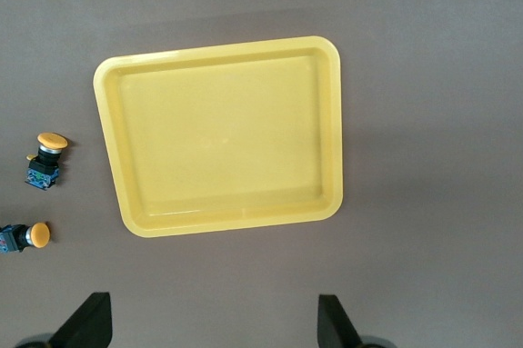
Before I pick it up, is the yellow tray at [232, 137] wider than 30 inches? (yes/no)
No
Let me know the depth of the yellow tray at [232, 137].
20.6 inches or so.
